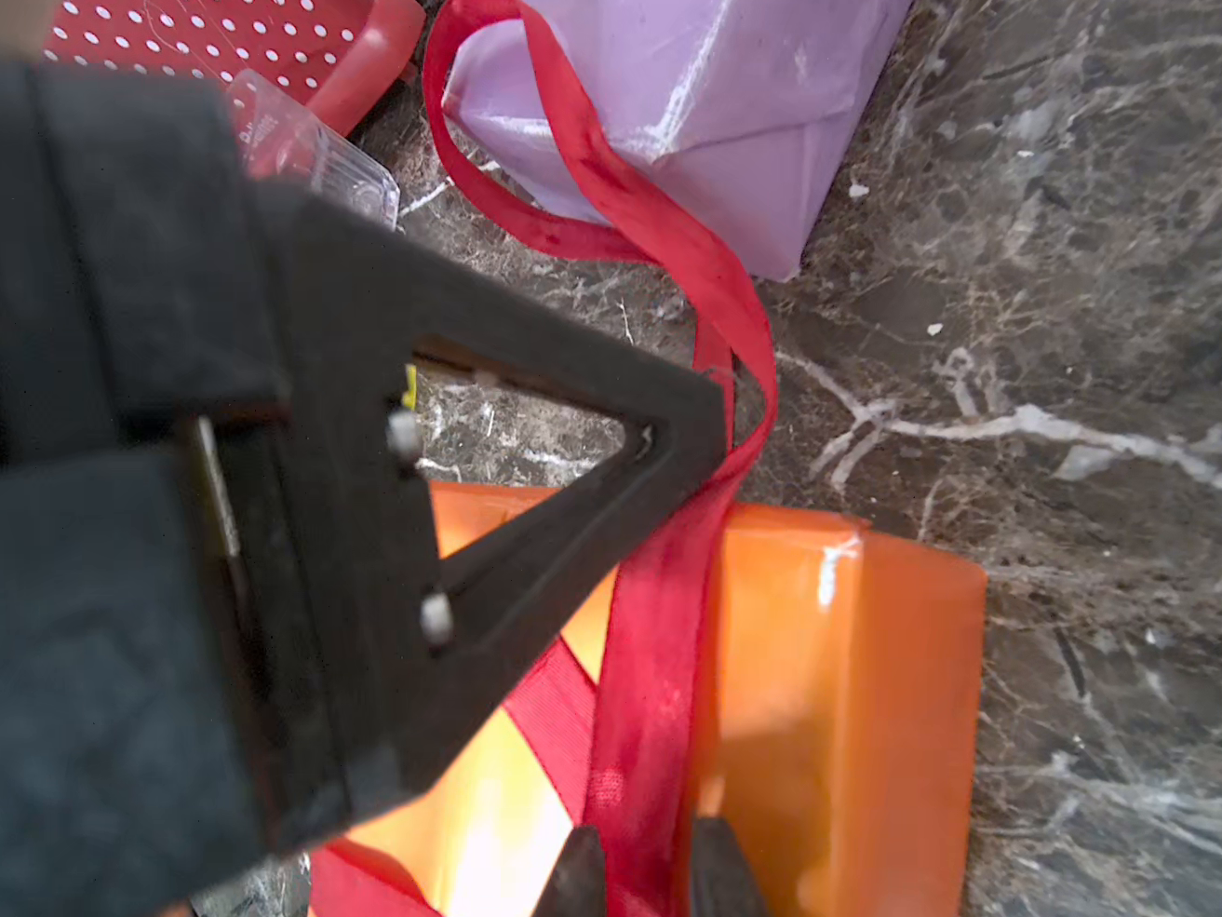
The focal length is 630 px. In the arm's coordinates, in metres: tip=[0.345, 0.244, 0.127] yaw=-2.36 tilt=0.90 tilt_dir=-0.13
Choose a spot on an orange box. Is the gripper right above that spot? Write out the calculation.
Orange box: pixel (839, 697)
Where the gripper would land: (670, 845)
Error right in the image ≈ 0.027 m
Error up in the image ≈ 0.023 m
Image right, in the arm's axes = (cos(yaw), sin(yaw)) = (cos(-2.36), sin(-2.36)) = (-0.710, -0.704)
Image up, in the arm's axes = (-sin(yaw), cos(yaw)) = (0.704, -0.710)
Move = error right · image right + error up · image up = 0.027 · (-0.710, -0.704) + 0.023 · (0.704, -0.710) = (-0.003, -0.035) m
Target = tip + move = (0.345, 0.244) + (-0.003, -0.035) = (0.342, 0.209) m
Distance to move = √((-0.003)² + (-0.035)²) = 0.035 m
Lined up (within 0.02 m)? 0.035 ≥ 0.02, so no
